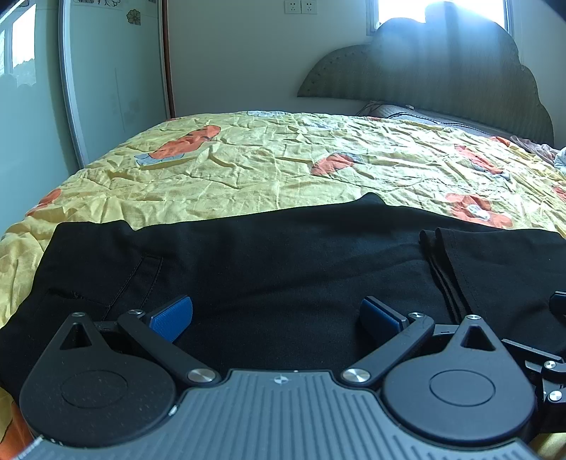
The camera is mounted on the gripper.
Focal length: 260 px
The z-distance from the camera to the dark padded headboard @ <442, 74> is 42 inches.
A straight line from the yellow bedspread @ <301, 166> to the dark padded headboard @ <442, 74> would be 56 inches long.
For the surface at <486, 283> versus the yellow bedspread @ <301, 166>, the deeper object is the yellow bedspread @ <301, 166>.
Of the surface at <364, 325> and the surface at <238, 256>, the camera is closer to the surface at <364, 325>.
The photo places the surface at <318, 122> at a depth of 22 inches.
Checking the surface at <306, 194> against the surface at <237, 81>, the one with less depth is the surface at <306, 194>.
